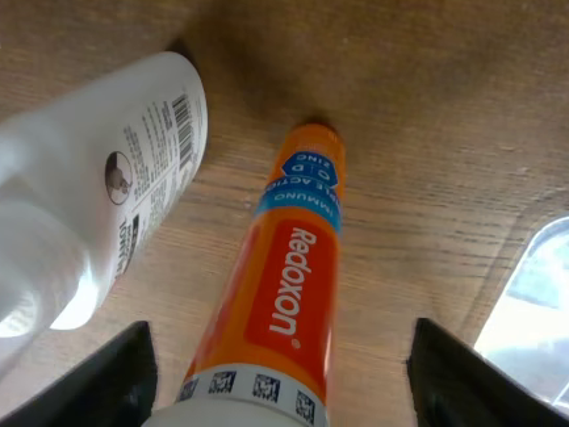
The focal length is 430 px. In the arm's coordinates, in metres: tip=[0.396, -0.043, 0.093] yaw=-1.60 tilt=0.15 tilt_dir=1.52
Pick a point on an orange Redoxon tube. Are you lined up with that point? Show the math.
Orange Redoxon tube: pixel (260, 365)
Where the gripper would land: (321, 167)
Error right in the image ≈ 0.000 m
Error up in the image ≈ 0.015 m, ignoring height (the point only appears below the landing spot because of the viewpoint)
Image right, in the arm's axes = (cos(yaw), sin(yaw)) = (cos(-1.60), sin(-1.60)) = (-0.029, -1.000)
Image up, in the arm's axes = (-sin(yaw), cos(yaw)) = (1.000, -0.029)
Move = error right · image right + error up · image up = 0.000 · (-0.029, -1.000) + 0.015 · (1.000, -0.029) = (0.015, 0.000) m
Target = tip + move = (0.396, -0.043) + (0.015, 0.000) = (0.411, -0.043) m
Length of the move = √(0.015² + 0.000²) = 0.015 m
Lined up (within 0.02 m)? 0.015 < 0.02, so yes
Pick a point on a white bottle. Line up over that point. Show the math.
White bottle: pixel (84, 166)
Where the gripper would land: (321, 167)
Error right in the image ≈ -0.049 m
Error up in the image ≈ 0.034 m
Image right, in the arm's axes = (cos(yaw), sin(yaw)) = (cos(-1.60), sin(-1.60)) = (-0.029, -1.000)
Image up, in the arm's axes = (-sin(yaw), cos(yaw)) = (1.000, -0.029)
Move = error right · image right + error up · image up = -0.049 · (-0.029, -1.000) + 0.034 · (1.000, -0.029) = (0.035, 0.048) m
Target = tip + move = (0.396, -0.043) + (0.035, 0.048) = (0.431, 0.005) m
Length of the move = √(0.035² + 0.048²) = 0.059 m
Already lined up (within 0.02 m)? 0.059 ≥ 0.02, so no
